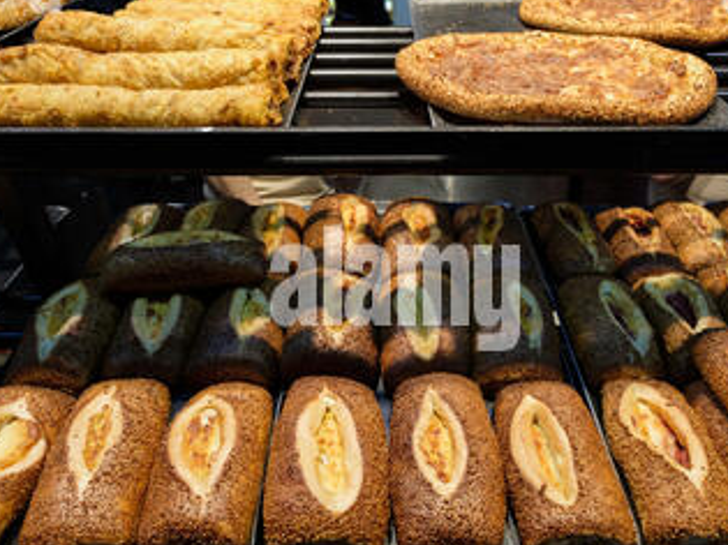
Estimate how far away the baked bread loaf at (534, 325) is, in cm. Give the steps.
Endpoints: (523, 273), (523, 381)
Actual size ≈ 11.6 cm
Apparent size = 381 − 273 = 108 px
Focal length ≈ 670 px
Depth = focal length × actual size / apparent size = 670 × 11.6 / 108 = 72.0 cm
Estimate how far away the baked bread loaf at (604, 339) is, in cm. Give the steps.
Endpoints: (590, 274), (626, 377)
Actual size ≈ 11.9 cm
Apparent size = √((626 − 590)² + (377 − 274)²) = 109 px
Depth = focal length × actual size / apparent size = 670 × 11.9 / 109 = 73.1 cm
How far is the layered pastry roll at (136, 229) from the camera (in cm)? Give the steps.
Endpoints: (85, 266), (182, 208)
Actual size ≈ 14.7 cm
Apparent size = √((182 − 85)² + (266 − 208)²) = 113 px
Depth = focal length × actual size / apparent size = 670 × 14.7 / 113 = 87.2 cm
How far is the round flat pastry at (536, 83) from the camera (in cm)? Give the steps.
Endpoints: (396, 75), (718, 81)
Actual size ≈ 26.1 cm
Apparent size = √((718 − 396)² + (81 − 75)²) = 322 px
Depth = focal length × actual size / apparent size = 670 × 26.1 / 322 = 54.3 cm
